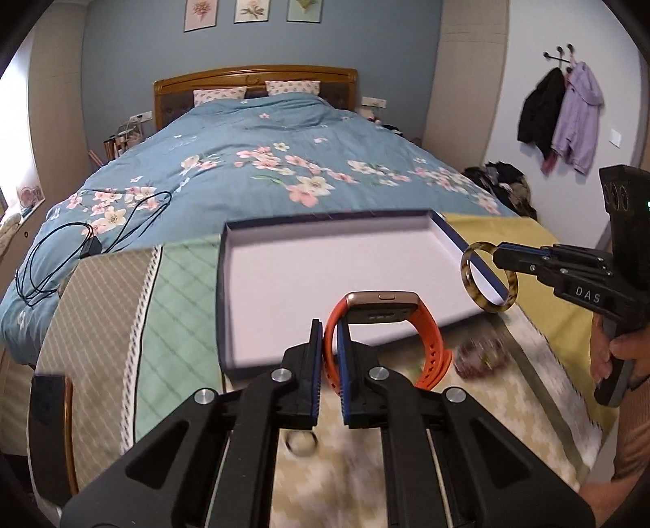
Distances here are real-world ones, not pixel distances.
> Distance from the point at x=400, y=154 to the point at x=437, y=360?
43.0 inches.
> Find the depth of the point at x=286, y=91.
63.7 inches.
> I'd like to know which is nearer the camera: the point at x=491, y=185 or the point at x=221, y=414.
The point at x=221, y=414.
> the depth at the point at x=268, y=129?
43.5 inches.
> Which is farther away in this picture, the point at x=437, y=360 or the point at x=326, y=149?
The point at x=326, y=149.
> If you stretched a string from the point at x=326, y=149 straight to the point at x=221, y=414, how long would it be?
40.8 inches.
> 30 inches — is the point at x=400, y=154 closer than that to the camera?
Nope.
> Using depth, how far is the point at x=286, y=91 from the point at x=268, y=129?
33.2 inches.
